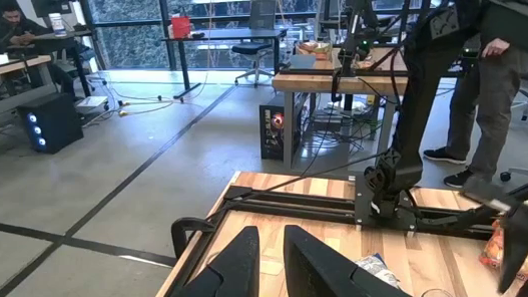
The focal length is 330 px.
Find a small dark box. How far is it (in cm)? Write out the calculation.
Position in the image: (48, 114)
Edge pixels: (42, 98), (61, 149)
Size in the image = sqrt((61 - 42)^2 + (149 - 98)^2) = 54 px
Actual size ≈ 52.7 cm
Depth = focal length * actual size / size in the image = 330 * 52.7 / 54 = 322.1 cm
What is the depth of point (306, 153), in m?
2.76
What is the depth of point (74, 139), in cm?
353.6
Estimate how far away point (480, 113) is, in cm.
200.1
